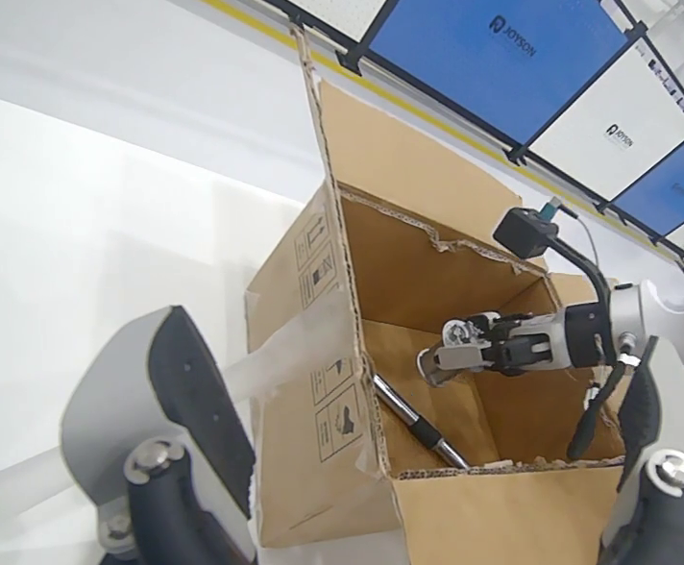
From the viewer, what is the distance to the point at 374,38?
96.06 inches

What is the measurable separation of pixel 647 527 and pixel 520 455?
484mm

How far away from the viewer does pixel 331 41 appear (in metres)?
2.44

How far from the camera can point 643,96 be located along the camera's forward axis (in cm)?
289.8

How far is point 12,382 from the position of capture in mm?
330

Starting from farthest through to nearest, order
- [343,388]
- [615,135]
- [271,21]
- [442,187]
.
[615,135]
[271,21]
[442,187]
[343,388]

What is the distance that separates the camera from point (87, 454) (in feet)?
0.27

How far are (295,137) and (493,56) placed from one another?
147.5 cm

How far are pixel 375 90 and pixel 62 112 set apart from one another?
1.62 m

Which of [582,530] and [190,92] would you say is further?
[190,92]

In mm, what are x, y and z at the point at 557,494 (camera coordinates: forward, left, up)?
(293, -151, -150)

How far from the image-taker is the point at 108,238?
43.4cm

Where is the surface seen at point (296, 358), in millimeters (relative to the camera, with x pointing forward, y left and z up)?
(338, 32, -56)

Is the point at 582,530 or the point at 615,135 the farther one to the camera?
the point at 615,135

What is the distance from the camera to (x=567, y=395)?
1.524 ft

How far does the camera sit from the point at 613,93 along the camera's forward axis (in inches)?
112.72

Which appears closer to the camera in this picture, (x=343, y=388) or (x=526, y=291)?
(x=343, y=388)

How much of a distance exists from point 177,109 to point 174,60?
25.8 centimetres

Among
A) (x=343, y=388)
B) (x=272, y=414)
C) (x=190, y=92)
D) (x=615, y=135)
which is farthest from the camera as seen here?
(x=615, y=135)

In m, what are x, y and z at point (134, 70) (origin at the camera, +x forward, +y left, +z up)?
(1.549, 0.629, 0.647)

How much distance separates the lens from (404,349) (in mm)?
527

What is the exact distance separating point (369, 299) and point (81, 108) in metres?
1.21

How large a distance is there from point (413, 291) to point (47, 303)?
1.050 ft
